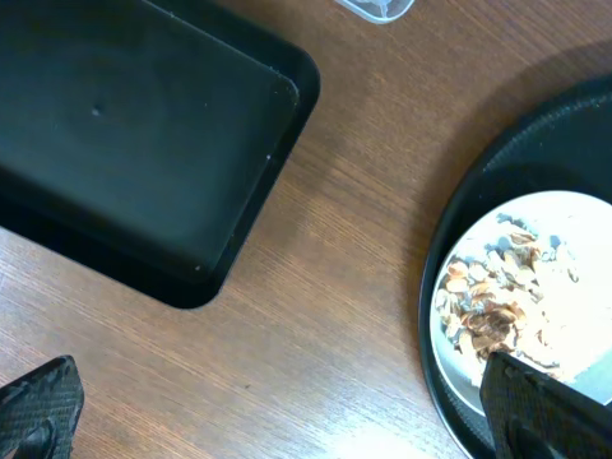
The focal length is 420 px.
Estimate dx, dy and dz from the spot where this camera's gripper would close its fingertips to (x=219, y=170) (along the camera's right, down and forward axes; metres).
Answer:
(-0.059, -0.078, 0.212)

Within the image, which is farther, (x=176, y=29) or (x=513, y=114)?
(x=513, y=114)

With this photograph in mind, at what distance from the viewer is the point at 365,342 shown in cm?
33.5

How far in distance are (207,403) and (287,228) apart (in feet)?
0.51

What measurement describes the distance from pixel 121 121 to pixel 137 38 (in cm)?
6.0

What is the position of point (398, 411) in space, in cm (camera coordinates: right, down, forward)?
(7.6, 15.0, 34.5)

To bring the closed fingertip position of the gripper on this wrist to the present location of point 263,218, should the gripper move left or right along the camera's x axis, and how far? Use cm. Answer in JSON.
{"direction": "left", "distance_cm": 2.7}

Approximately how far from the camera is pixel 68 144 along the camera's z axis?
0.959ft

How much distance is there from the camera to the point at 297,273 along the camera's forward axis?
323 mm

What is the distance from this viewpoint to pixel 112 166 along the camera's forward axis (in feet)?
0.98

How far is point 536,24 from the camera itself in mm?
325

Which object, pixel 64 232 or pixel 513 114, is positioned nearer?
pixel 64 232

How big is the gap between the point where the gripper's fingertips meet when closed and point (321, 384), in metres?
0.26

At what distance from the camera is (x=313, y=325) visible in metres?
0.33

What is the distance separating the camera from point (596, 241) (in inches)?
13.32

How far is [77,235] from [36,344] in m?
0.09

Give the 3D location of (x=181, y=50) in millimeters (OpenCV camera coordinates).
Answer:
(-90, -129, 294)

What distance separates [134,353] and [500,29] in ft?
1.24

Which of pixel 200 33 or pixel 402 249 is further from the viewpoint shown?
pixel 402 249

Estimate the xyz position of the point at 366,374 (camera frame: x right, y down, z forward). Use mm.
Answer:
(49, 118, 339)

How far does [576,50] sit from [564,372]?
259 mm

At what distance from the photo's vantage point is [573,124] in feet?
1.09

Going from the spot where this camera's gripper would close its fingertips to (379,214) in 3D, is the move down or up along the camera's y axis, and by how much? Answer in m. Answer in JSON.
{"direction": "up", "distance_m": 0.045}

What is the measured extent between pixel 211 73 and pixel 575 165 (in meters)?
0.29

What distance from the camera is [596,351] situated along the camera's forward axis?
0.35 meters
